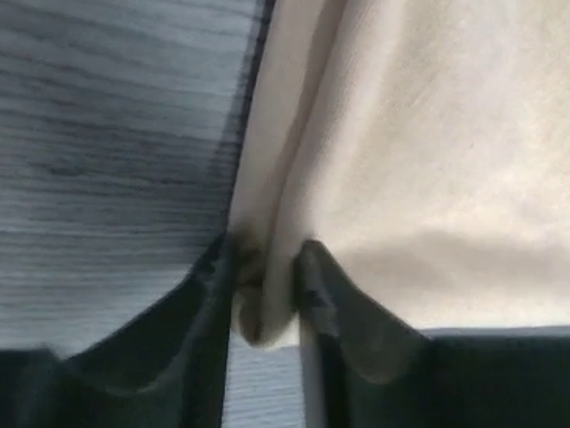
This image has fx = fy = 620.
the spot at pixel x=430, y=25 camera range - 0.14m
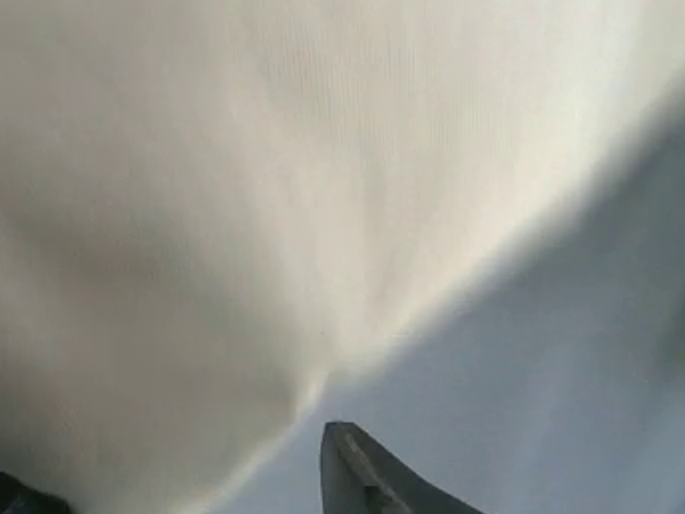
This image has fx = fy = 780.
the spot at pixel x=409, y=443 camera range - 0.25m
